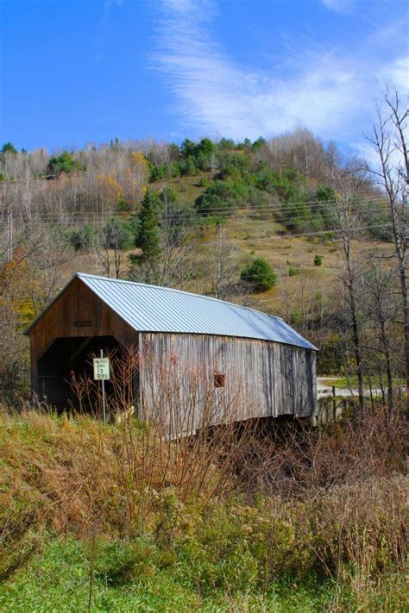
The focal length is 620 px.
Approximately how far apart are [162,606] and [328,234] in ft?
170

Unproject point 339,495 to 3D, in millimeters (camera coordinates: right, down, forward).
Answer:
(1747, 2445, 8016)

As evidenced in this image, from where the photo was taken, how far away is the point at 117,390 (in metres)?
14.7

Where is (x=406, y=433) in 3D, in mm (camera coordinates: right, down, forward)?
(4664, 2923, 14281)

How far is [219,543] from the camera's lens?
7242 millimetres

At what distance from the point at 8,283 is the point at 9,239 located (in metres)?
3.41

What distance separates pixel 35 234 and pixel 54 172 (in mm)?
44321

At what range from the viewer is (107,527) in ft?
27.7

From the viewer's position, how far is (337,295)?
36969 millimetres

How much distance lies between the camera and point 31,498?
29.0 feet

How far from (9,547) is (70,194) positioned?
6161cm

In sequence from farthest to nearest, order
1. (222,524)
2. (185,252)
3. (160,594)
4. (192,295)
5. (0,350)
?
(185,252)
(0,350)
(192,295)
(222,524)
(160,594)

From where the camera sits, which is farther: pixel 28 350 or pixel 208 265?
pixel 208 265

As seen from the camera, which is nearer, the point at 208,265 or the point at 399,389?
the point at 399,389

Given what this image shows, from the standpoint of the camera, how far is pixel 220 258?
40656 millimetres

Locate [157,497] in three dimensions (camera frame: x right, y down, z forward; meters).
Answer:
(-0.61, 2.48, 8.01)

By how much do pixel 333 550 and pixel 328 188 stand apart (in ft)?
142

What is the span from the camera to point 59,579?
20.8 ft

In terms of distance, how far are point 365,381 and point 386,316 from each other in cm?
1122

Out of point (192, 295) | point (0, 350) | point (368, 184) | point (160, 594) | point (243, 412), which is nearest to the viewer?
point (160, 594)

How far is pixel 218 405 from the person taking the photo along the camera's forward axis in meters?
10.5

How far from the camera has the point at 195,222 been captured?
172ft

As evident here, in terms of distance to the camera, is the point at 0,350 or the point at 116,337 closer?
the point at 116,337
